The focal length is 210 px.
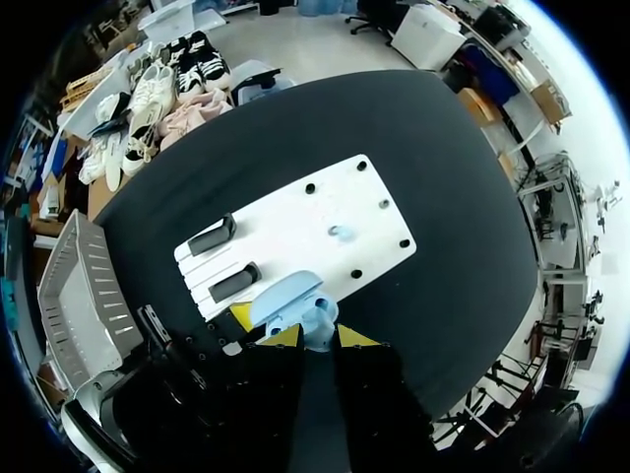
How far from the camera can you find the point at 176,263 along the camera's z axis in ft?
0.766

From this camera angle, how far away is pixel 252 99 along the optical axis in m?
0.840

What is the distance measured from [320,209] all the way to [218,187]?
142mm

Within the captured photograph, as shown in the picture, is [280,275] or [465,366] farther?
[465,366]

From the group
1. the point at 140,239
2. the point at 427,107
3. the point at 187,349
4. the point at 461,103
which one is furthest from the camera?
the point at 461,103

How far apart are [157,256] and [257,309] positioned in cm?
23.2

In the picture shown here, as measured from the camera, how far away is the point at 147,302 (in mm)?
222

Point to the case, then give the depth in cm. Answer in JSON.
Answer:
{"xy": [292, 301], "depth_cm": 11.4}

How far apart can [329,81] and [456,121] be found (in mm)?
290

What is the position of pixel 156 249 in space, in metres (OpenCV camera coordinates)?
(-0.234, 0.003, 0.230)

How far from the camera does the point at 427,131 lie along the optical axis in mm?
306

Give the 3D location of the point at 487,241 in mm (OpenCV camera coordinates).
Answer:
(329, -11, 309)

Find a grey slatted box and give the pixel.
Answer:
(74, 286)

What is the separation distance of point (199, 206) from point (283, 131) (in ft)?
0.528

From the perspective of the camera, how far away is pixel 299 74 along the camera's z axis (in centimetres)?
110.6

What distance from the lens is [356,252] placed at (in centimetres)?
25.9

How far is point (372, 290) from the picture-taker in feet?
0.873

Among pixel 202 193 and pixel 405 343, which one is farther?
pixel 405 343

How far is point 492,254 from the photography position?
0.309 metres
